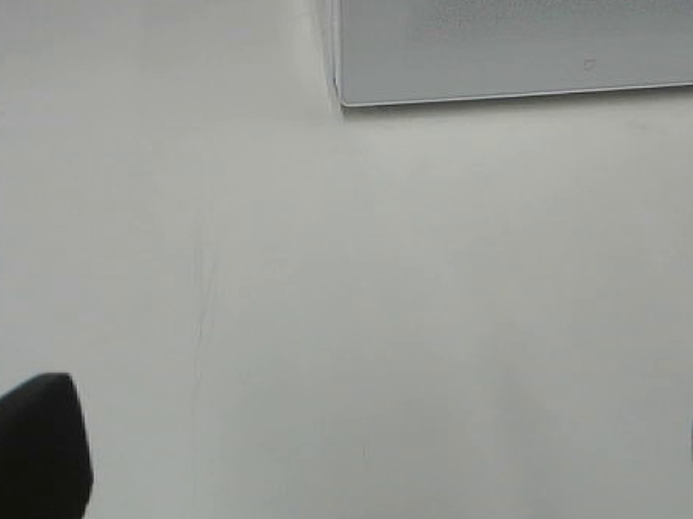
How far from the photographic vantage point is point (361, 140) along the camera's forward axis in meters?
0.515

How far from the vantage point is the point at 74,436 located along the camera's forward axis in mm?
121

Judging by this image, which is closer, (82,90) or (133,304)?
(133,304)

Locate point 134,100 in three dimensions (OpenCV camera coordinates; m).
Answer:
(-0.148, -0.112, 0.543)

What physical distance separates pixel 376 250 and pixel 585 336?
131 mm

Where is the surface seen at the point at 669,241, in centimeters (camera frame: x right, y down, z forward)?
(19.9, -1.1, 45.8)

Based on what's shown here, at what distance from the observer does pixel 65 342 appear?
42.3cm

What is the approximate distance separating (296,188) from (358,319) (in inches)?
4.24

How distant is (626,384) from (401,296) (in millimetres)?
131

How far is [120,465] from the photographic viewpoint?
380 mm

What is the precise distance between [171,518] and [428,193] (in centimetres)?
24.2

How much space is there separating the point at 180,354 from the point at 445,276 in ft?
0.508

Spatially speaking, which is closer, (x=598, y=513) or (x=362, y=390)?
(x=598, y=513)

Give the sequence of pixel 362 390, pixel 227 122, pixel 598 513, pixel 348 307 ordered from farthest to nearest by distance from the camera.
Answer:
pixel 227 122
pixel 348 307
pixel 362 390
pixel 598 513

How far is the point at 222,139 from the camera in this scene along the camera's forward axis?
0.518 meters

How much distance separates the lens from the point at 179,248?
0.461 m

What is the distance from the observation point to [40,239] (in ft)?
1.532

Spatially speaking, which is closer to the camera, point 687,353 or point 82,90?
point 687,353

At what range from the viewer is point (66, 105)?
54.0 centimetres

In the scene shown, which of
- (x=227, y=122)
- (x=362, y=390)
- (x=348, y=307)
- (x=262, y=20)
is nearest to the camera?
(x=362, y=390)

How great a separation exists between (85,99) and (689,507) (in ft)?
1.491

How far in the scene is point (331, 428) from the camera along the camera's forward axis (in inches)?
15.29

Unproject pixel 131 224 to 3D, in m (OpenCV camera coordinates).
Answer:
(-0.130, -0.022, 0.473)
